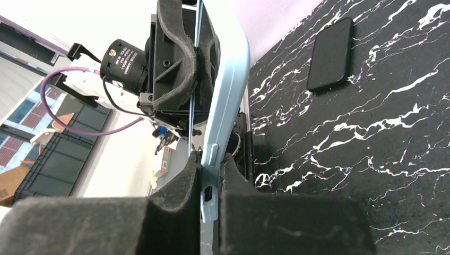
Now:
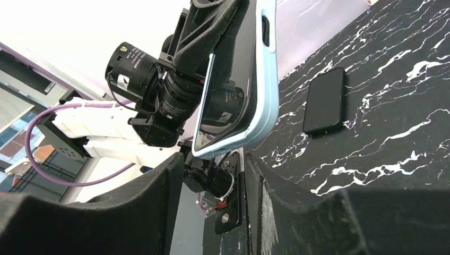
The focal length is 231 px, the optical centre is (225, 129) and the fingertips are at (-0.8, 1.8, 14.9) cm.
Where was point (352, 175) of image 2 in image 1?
[353, 130]
